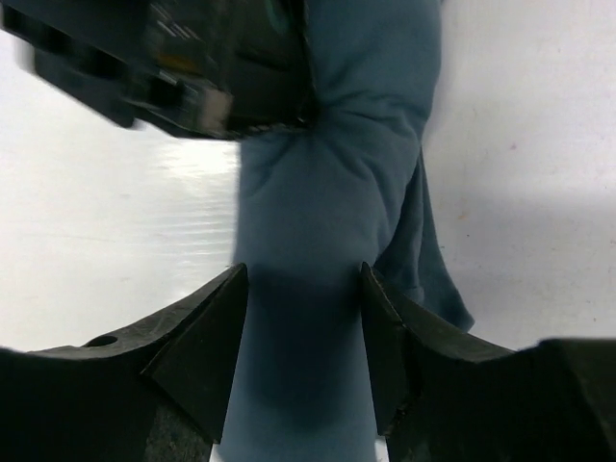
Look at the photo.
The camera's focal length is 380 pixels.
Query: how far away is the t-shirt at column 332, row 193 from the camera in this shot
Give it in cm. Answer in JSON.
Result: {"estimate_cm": 14.9}
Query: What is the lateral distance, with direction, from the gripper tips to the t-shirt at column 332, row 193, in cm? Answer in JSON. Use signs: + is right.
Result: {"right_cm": 1.2}
